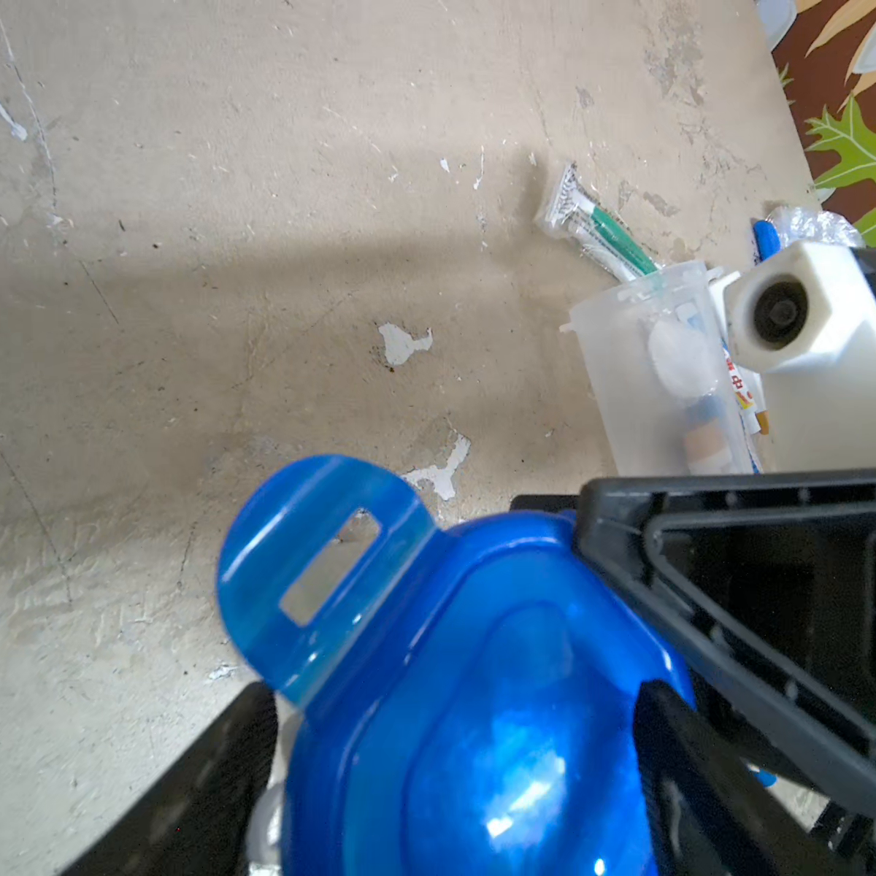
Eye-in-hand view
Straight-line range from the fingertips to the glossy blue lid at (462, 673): 9 millimetres.
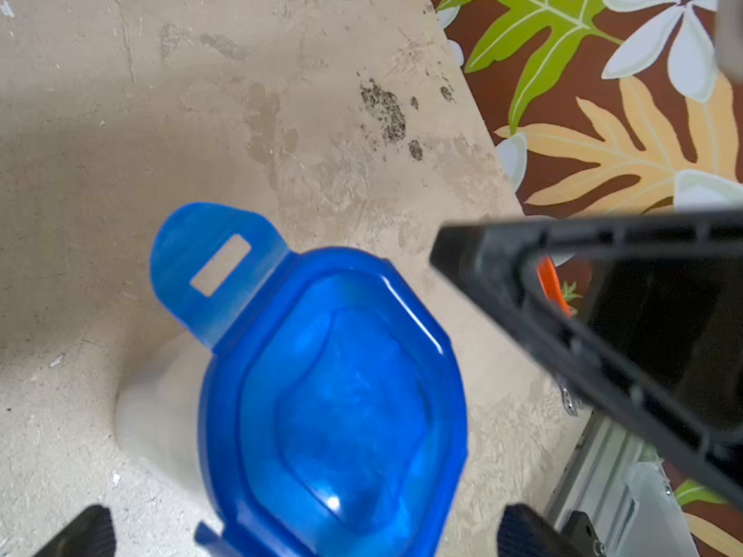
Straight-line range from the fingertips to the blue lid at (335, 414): 25 millimetres.
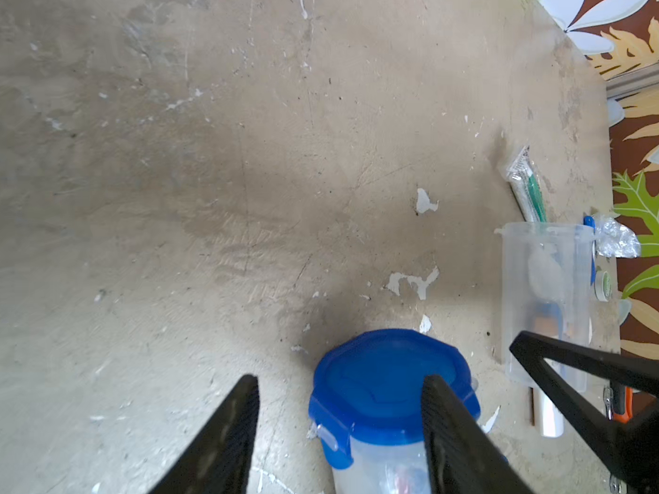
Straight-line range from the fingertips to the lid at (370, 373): 82 millimetres.
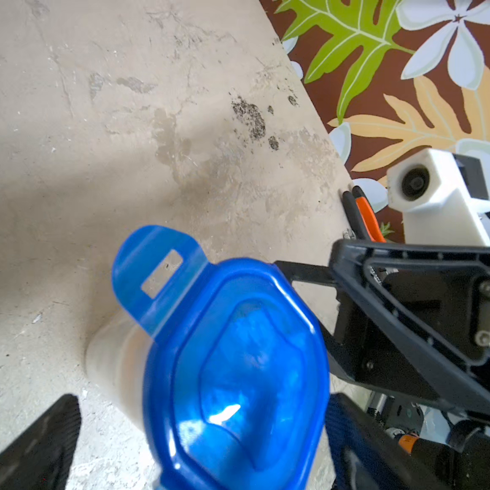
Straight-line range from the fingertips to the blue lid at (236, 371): 15 millimetres.
